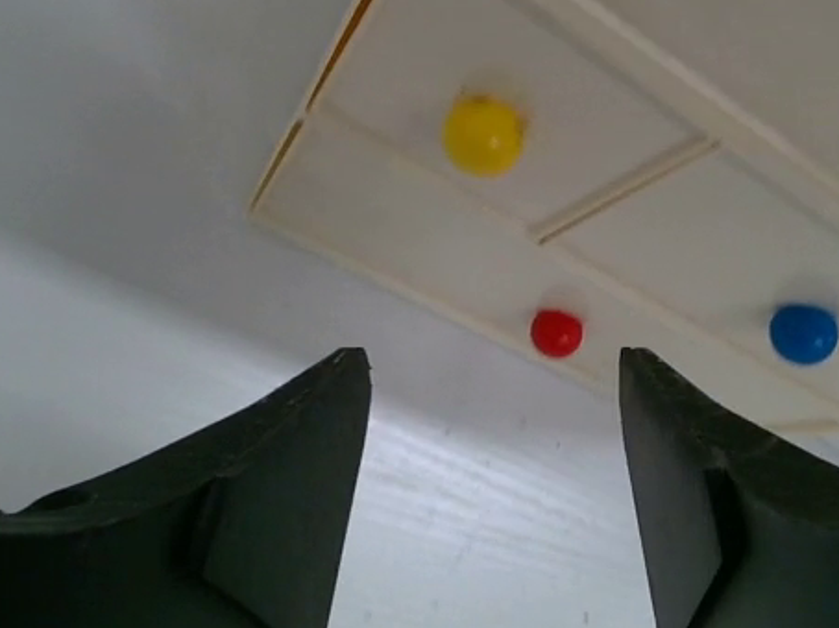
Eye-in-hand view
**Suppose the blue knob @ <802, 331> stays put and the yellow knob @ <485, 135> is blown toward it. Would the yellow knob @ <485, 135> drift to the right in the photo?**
Yes

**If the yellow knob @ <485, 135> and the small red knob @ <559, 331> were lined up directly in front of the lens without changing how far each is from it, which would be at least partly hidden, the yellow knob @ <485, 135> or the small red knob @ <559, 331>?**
The small red knob

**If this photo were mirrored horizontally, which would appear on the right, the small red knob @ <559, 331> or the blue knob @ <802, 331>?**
The small red knob

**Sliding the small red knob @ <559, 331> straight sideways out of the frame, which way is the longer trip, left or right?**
Left

